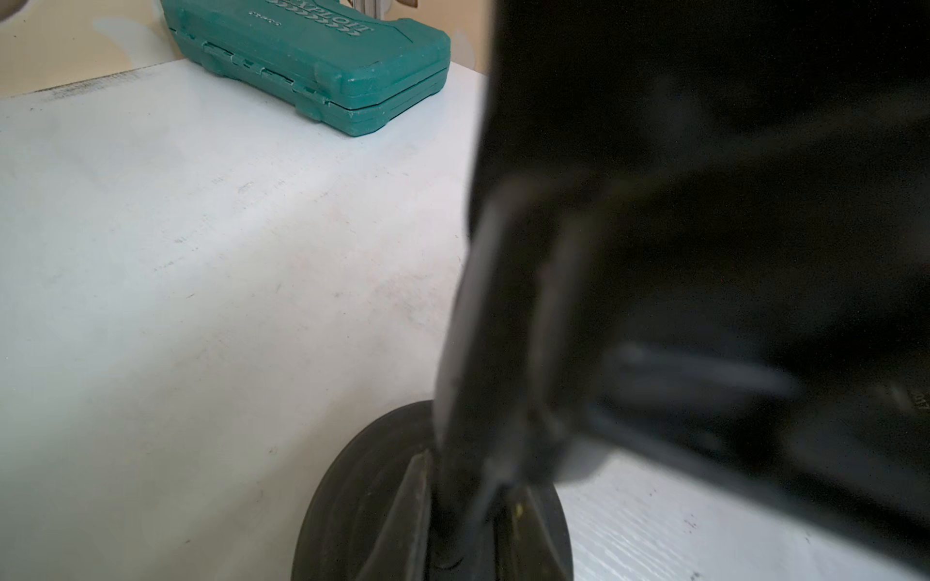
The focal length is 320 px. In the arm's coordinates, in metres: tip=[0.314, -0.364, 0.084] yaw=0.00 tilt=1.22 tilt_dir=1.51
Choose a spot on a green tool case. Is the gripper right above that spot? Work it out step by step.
Green tool case: pixel (353, 67)
Going straight down, the gripper lands at: (439, 520)
Offset right in the image ≈ -0.099 m
Offset up in the image ≈ 0.297 m
Image right, in the arm's axes = (cos(yaw), sin(yaw)) = (cos(0.00), sin(0.00)) = (1.000, 0.000)
Image up, in the arm's axes = (-sin(yaw), cos(yaw)) = (0.000, 1.000)
Move = offset right × image right + offset up × image up = -0.099 × (1.000, 0.000) + 0.297 × (0.000, 1.000) = (-0.099, 0.297) m
Target = tip + move = (0.314, -0.364) + (-0.099, 0.297) = (0.215, -0.067) m
Length of the move = √((-0.099)² + 0.297²) = 0.313 m
Lined up (within 0.02 m)? 0.313 ≥ 0.02, so no
